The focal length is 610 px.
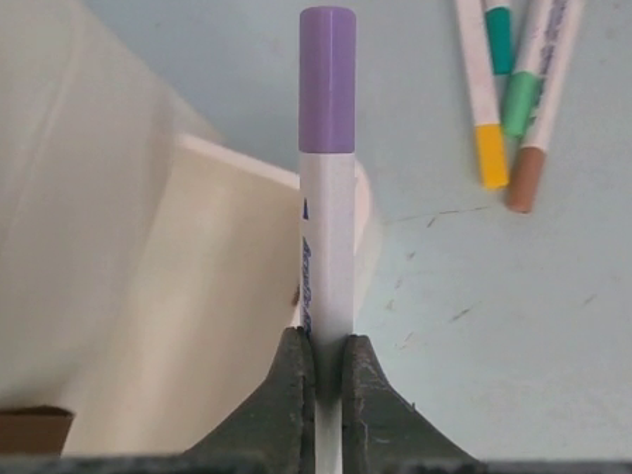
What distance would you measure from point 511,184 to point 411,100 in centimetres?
6.7

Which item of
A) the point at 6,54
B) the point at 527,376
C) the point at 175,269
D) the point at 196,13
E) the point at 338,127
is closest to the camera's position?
the point at 338,127

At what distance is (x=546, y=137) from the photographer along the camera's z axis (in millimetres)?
291

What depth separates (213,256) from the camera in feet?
1.005

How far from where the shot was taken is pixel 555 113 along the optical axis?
0.295m

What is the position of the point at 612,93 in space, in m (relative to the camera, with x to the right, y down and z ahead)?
(0.146, -0.070, 0.294)

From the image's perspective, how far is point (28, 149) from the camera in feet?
0.551

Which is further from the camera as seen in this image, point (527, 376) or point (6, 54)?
point (527, 376)

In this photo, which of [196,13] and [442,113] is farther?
[196,13]

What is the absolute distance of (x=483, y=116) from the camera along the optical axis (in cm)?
29.3

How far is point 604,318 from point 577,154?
0.081 meters

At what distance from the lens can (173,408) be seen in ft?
0.972

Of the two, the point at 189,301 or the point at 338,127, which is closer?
the point at 338,127

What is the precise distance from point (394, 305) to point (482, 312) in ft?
0.139

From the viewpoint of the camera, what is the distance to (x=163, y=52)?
342mm

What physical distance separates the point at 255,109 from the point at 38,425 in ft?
0.637

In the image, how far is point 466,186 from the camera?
0.983 ft

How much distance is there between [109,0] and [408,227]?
21.3cm

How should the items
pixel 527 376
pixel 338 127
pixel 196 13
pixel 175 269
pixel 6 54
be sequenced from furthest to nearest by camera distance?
pixel 196 13
pixel 175 269
pixel 527 376
pixel 6 54
pixel 338 127

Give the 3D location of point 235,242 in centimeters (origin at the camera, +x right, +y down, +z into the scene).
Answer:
(-4.0, 0.3, 30.6)

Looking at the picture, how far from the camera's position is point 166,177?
0.245 metres

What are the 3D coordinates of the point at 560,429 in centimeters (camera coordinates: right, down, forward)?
(11.5, 9.0, 27.2)

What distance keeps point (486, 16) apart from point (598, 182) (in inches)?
3.92
